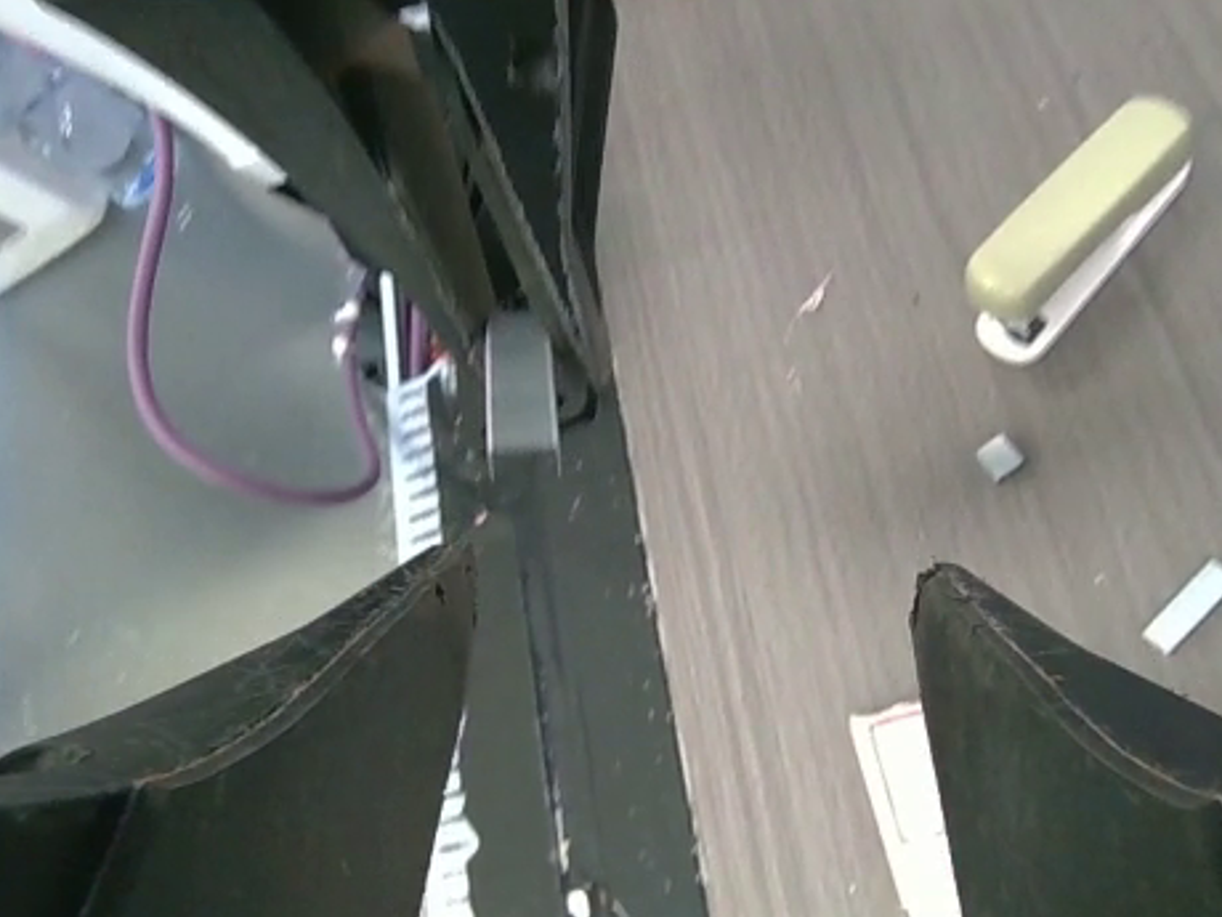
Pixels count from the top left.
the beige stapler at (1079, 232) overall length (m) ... 0.110
